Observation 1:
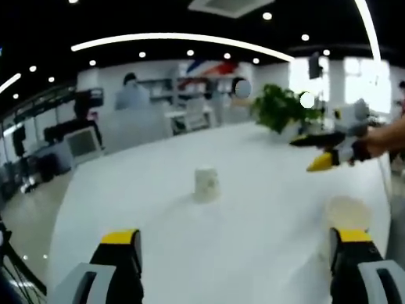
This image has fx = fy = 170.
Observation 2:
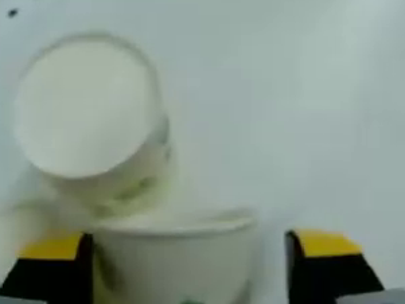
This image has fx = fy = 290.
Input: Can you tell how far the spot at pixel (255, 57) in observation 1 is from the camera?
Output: Roughly 594.1 cm
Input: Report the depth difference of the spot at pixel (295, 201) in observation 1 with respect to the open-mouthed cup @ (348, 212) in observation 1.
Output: Roughly 19.1 cm
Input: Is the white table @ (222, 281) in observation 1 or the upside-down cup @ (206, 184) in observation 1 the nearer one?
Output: The white table
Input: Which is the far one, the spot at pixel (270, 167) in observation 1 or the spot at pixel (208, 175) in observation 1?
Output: The spot at pixel (270, 167) in observation 1
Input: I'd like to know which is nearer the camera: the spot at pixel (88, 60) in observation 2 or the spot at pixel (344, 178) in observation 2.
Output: The spot at pixel (88, 60) in observation 2
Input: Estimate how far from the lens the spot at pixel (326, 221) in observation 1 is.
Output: Roughly 14.8 cm
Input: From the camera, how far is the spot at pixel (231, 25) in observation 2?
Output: Roughly 19.8 cm
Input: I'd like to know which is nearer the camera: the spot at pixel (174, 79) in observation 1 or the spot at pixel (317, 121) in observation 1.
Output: The spot at pixel (317, 121) in observation 1
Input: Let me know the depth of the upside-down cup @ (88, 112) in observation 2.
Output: Roughly 8.3 cm
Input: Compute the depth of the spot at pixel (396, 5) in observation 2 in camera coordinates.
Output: Roughly 24.4 cm
